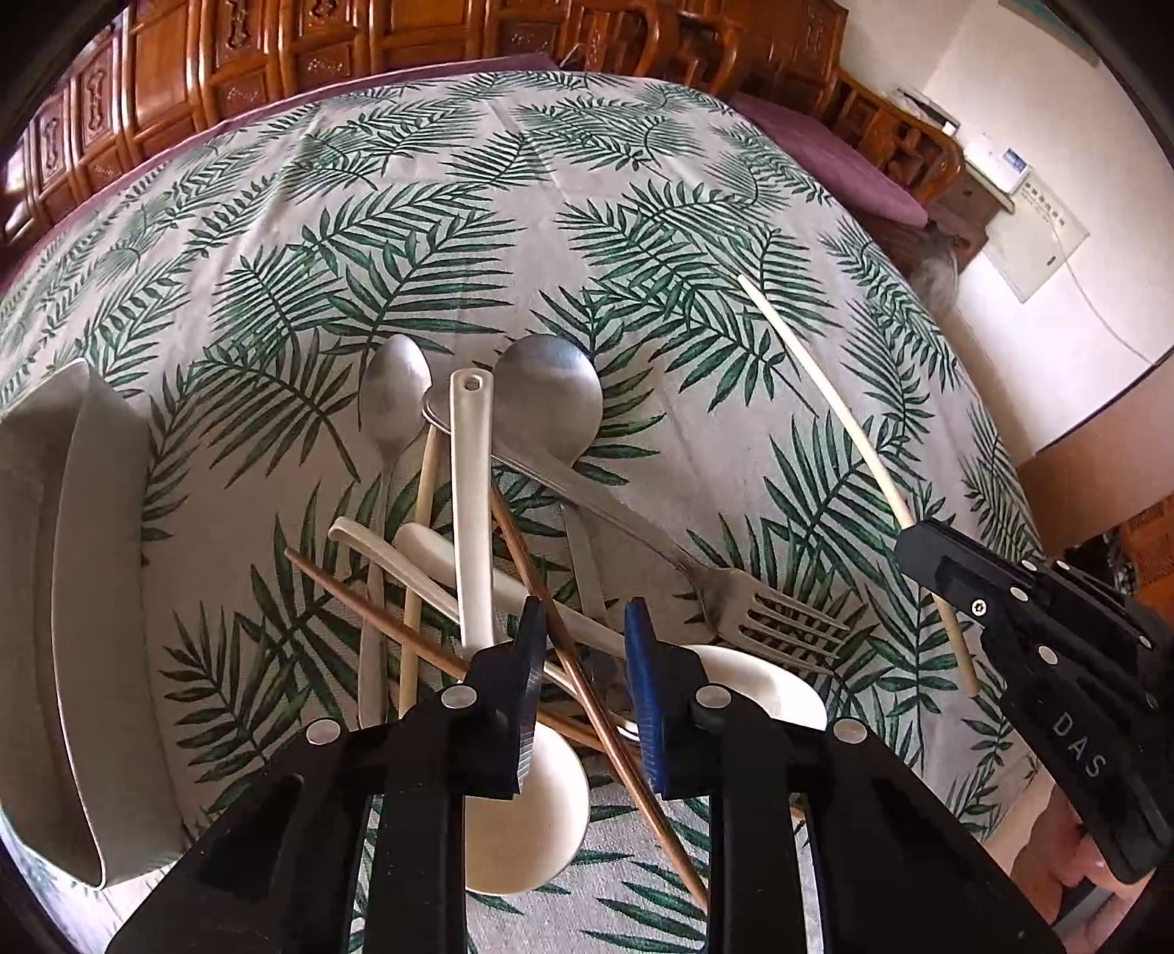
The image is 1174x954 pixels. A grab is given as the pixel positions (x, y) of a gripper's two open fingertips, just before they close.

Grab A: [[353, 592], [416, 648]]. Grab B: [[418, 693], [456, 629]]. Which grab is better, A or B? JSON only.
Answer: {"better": "B", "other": "too_narrow"}

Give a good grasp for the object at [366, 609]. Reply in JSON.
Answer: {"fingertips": [[361, 655], [406, 584]]}

